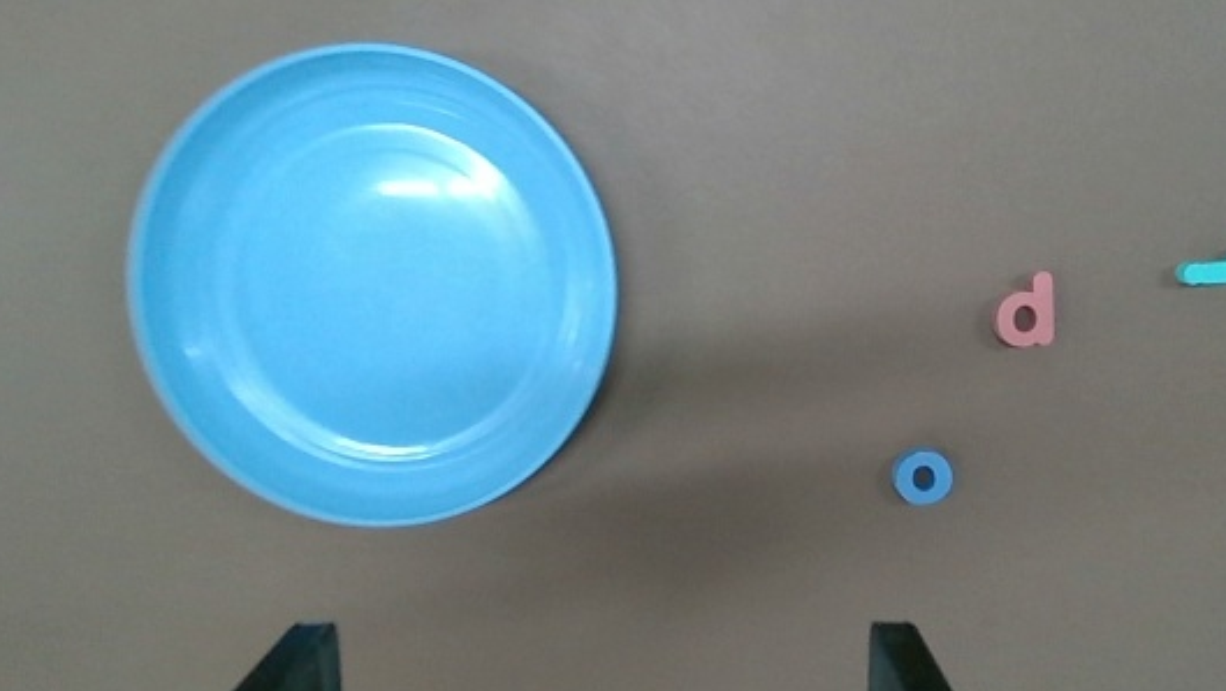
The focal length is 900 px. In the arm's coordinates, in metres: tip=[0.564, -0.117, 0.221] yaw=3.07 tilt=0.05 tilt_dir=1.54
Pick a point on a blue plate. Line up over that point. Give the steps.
Blue plate: pixel (371, 286)
Going straight down, the gripper lands at: (638, 369)
Error right in the picture ≈ -0.113 m
Error up in the picture ≈ 0.039 m
Picture right, in the arm's axes = (cos(yaw), sin(yaw)) = (cos(3.07), sin(3.07)) = (-0.997, 0.072)
Picture up, in the arm's axes = (-sin(yaw), cos(yaw)) = (-0.072, -0.997)
Move = error right × picture right + error up × picture up = -0.113 × (-0.997, 0.072) + 0.039 × (-0.072, -0.997) = (0.110, -0.047) m
New position = tip + move = (0.564, -0.117) + (0.110, -0.047) = (0.674, -0.164) m
Distance to move = √(0.110² + (-0.047)²) = 0.120 m
Lined up before moving (within 0.02 m)? 0.120 ≥ 0.02, so no
